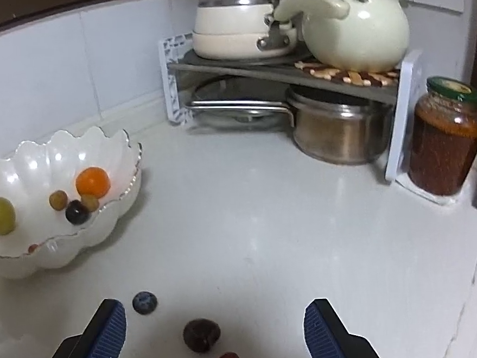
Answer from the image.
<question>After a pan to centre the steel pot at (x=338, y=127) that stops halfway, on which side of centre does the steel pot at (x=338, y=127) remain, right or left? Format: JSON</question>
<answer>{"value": "right"}</answer>
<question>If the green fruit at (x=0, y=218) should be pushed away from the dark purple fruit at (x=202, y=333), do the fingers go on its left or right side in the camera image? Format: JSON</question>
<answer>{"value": "right"}</answer>
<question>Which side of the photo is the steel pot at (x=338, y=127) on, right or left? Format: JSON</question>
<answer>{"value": "right"}</answer>
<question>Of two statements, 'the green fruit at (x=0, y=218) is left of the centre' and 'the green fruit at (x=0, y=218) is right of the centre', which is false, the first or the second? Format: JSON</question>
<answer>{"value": "the second"}</answer>
